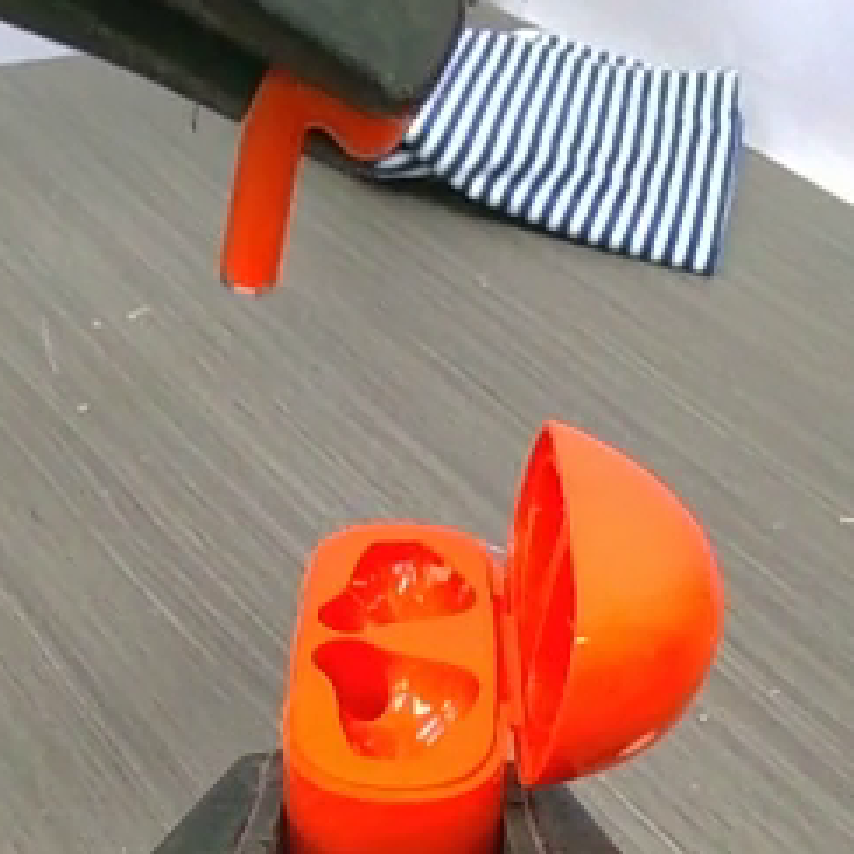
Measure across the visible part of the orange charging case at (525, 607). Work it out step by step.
Physical size ≈ 4.7 cm
Edges: (288, 832), (659, 481)
Apparent size = √((659 - 288)² + (832 - 481)²) = 511 px
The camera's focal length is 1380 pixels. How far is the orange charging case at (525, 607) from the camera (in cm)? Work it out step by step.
Distance = focal length × physical size / apparent size = 1380 × 4.7 / 511 = 12.7 cm
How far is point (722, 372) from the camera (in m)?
0.543
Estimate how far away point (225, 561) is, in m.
0.421
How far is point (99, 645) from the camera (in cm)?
38.7
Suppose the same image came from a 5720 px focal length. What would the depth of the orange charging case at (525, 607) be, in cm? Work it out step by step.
Distance = focal length × physical size / apparent size = 5720 × 4.7 / 511 = 52.6 cm
